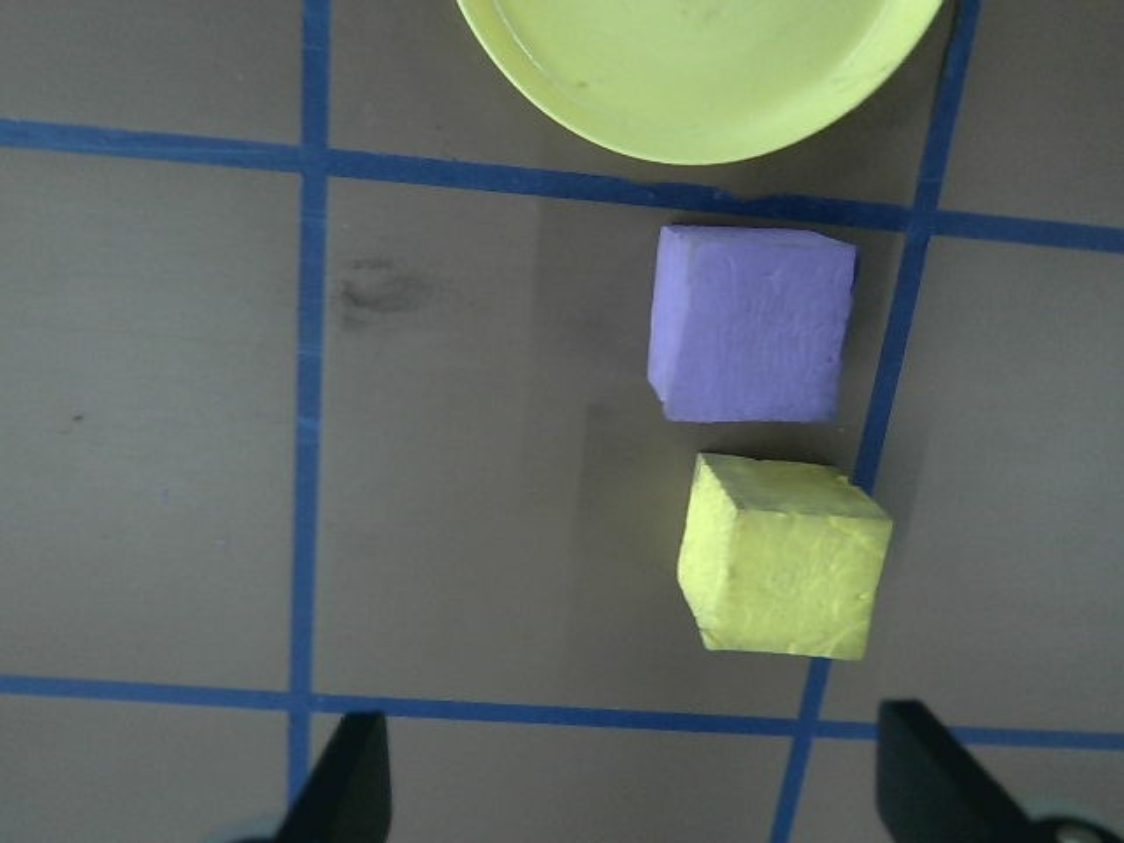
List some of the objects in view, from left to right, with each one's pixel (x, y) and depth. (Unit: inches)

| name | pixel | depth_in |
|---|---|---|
| yellow-green plate | [671, 81] | 11.7 |
| purple cube | [749, 324] | 10.7 |
| yellow cube | [778, 557] | 11.6 |

